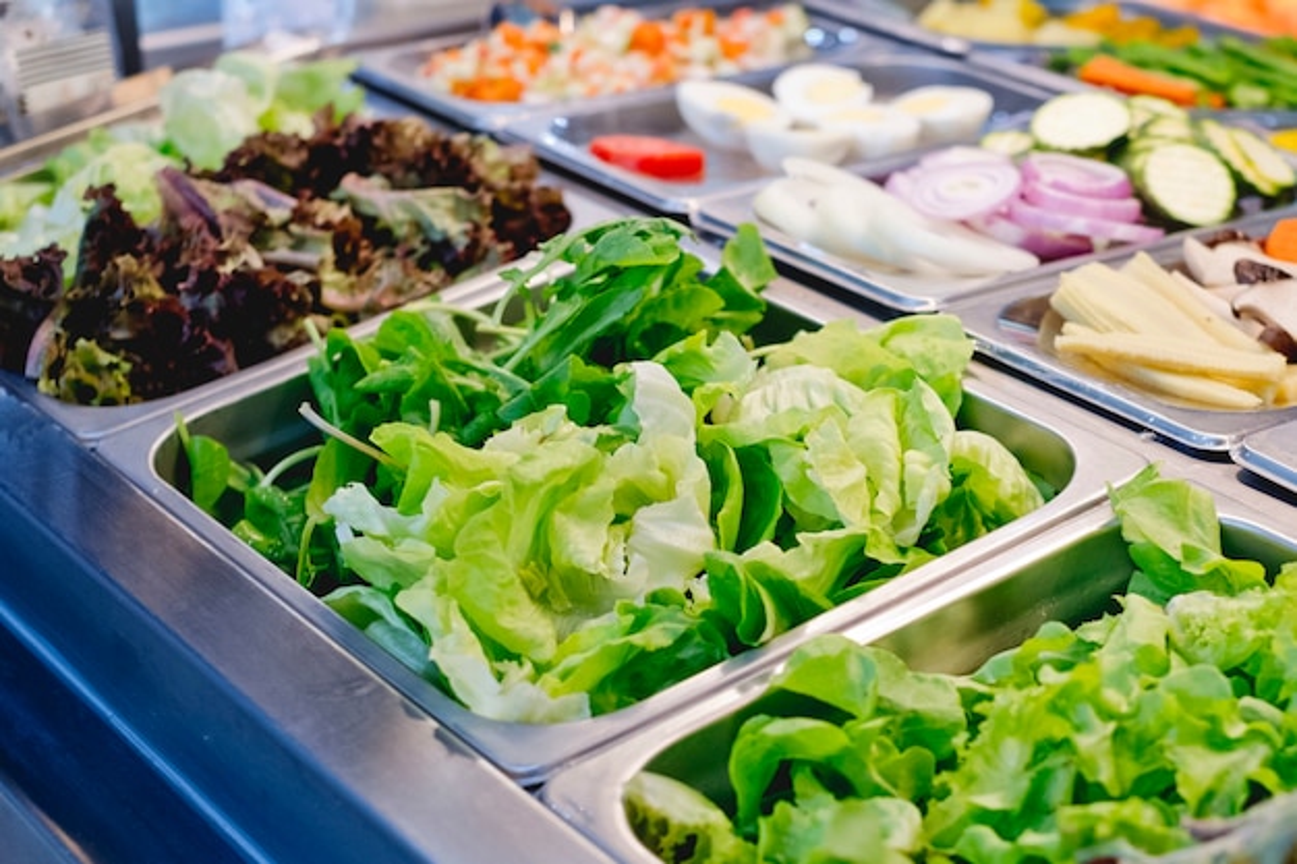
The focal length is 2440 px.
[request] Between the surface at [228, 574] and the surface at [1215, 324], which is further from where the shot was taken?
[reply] The surface at [1215, 324].
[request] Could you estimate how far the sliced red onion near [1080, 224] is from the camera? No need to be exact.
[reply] ~104 cm.
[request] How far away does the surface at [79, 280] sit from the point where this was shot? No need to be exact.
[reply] ~94 cm.
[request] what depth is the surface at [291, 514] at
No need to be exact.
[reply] ~85 cm.
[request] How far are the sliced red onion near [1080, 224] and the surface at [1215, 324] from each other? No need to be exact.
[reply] ~12 cm.
